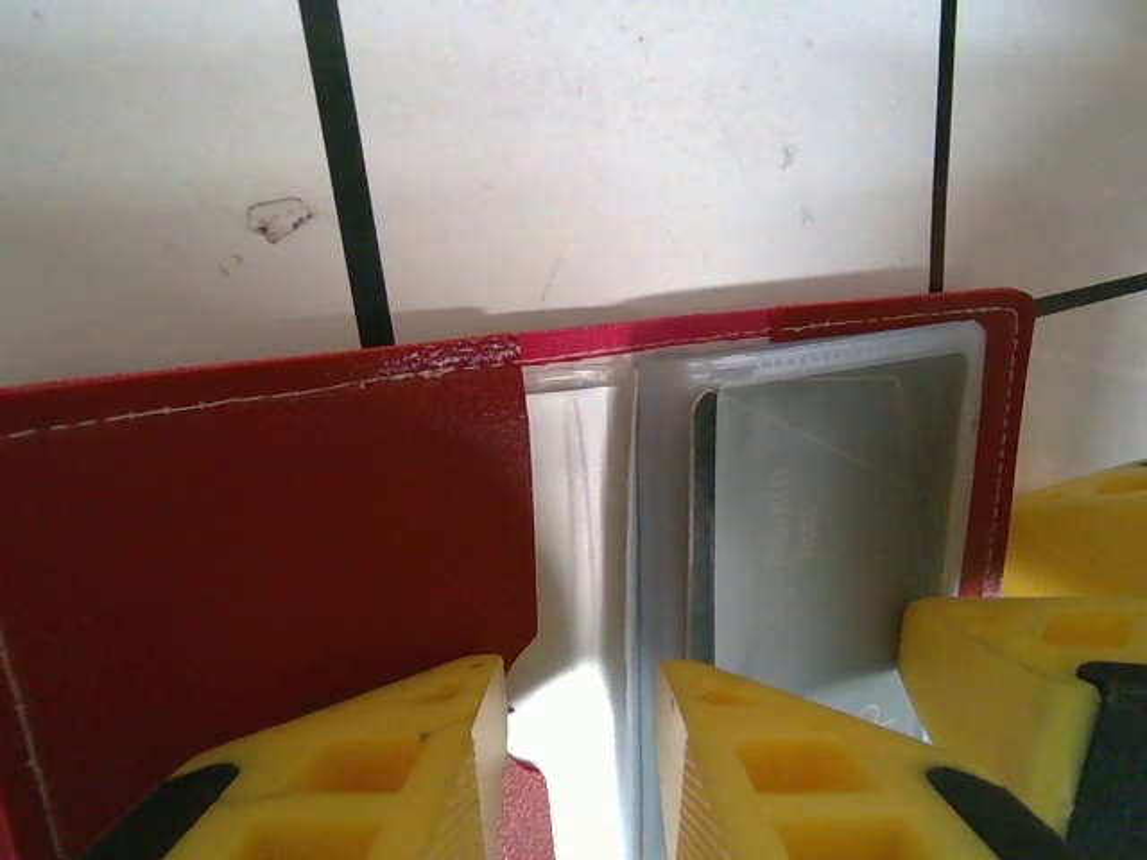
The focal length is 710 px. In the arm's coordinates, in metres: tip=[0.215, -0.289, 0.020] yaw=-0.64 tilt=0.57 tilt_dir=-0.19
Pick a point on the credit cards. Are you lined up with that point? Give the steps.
Credit cards: at (816, 520)
Spot straight below the gripper: (553, 664)
Offset right in the picture ≈ 0.041 m
Offset up in the picture ≈ 0.017 m
Picture right, in the arm's axes = (cos(yaw), sin(yaw)) = (cos(-0.64), sin(-0.64)) = (0.802, -0.597)
Picture up, in the arm's axes = (-sin(yaw), cos(yaw)) = (0.597, 0.802)
Move = offset right × picture right + offset up × picture up = 0.041 × (0.802, -0.597) + 0.017 × (0.597, 0.802) = (0.043, -0.011) m
New position = tip + move = (0.215, -0.289) + (0.043, -0.011) = (0.258, -0.300) m
Length of the move = √(0.043² + (-0.011)²) = 0.044 m
Lined up (within 0.02 m)? 0.044 ≥ 0.02, so no
